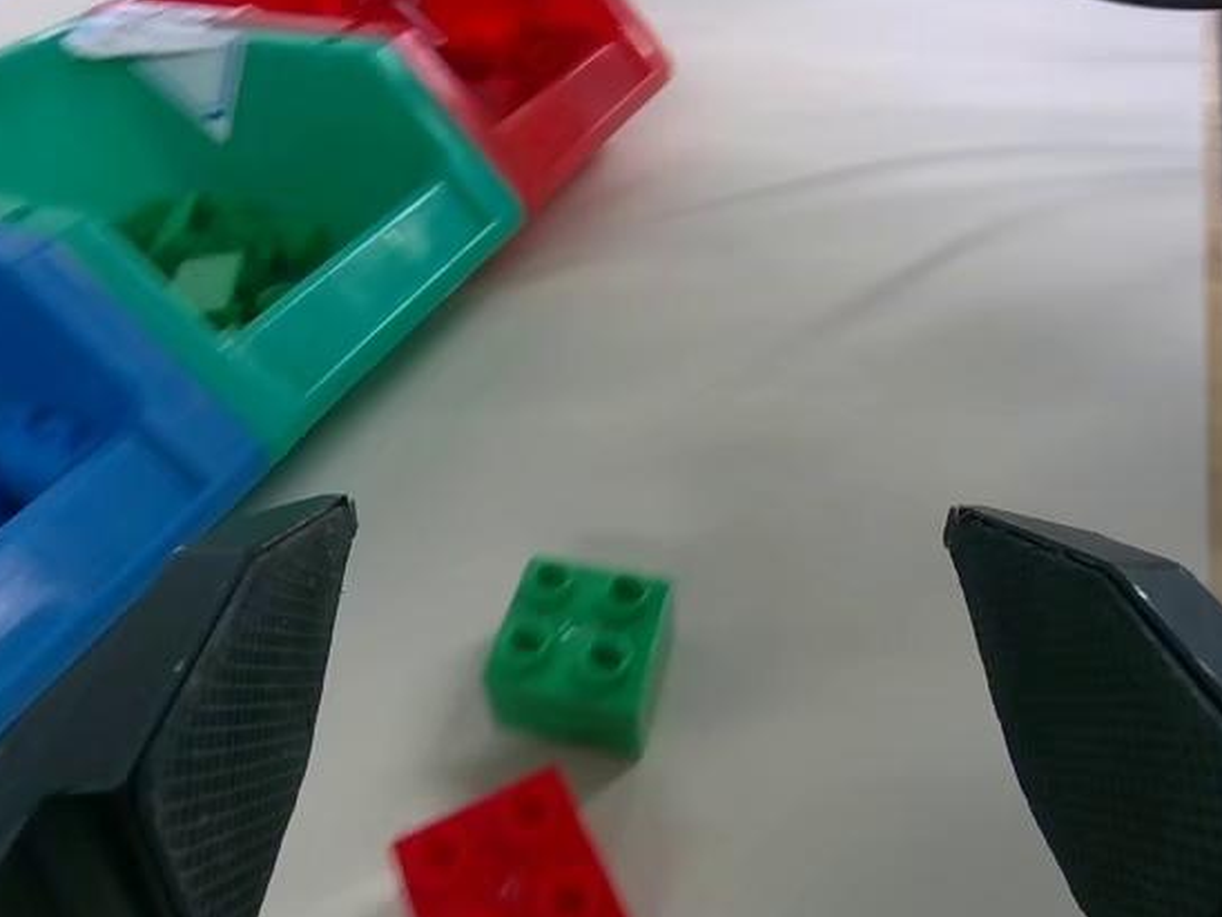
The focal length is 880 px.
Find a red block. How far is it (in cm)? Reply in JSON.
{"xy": [509, 891], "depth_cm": 14.1}
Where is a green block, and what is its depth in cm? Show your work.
Pixel: (574, 672)
Opposite edges: (558, 737), (598, 570)
Span in pixels = sqrt((598 - 558)^2 + (737 - 570)^2) = 172 px
Real span ≈ 3.5 cm
Depth = focal length * real span / span in pixels = 880 * 3.5 / 172 = 17.9 cm
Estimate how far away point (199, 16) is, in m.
0.30
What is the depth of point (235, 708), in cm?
6.9
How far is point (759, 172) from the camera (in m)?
0.34
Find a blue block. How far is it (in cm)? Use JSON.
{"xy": [47, 433], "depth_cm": 21.3}
